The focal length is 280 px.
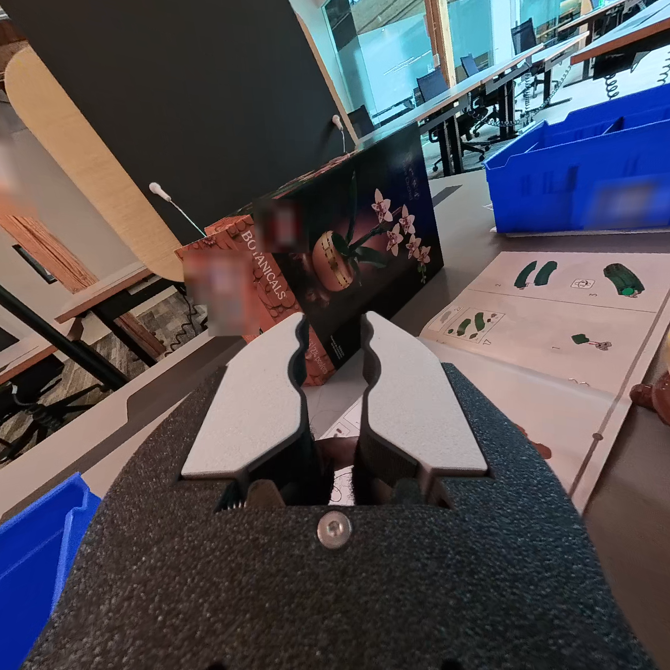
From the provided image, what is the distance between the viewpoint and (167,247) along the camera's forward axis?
31.0cm

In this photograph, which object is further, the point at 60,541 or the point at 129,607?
the point at 60,541

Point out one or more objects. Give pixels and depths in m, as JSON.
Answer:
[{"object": "open paper instruction booklet", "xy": [544, 326], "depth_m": 0.267}, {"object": "table", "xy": [616, 526], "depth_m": 0.149}]

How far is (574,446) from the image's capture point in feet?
0.60

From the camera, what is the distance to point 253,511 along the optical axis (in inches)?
2.07

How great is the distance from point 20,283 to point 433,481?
5.02 metres

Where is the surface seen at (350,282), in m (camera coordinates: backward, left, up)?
(-0.313, -0.017, 0.059)

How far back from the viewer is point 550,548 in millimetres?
50

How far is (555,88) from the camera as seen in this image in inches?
146.25

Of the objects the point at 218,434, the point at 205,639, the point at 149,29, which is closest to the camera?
the point at 205,639

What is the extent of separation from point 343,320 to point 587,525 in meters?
0.24

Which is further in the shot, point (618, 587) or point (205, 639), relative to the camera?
point (618, 587)

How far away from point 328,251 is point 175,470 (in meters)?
0.25

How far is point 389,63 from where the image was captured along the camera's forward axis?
179.48 inches

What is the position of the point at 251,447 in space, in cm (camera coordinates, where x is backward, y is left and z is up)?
(-6.8, 2.0, -2.7)

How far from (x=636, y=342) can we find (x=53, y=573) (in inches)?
17.89

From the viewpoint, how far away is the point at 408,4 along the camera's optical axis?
429.2cm

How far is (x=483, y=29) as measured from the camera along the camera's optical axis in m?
4.67
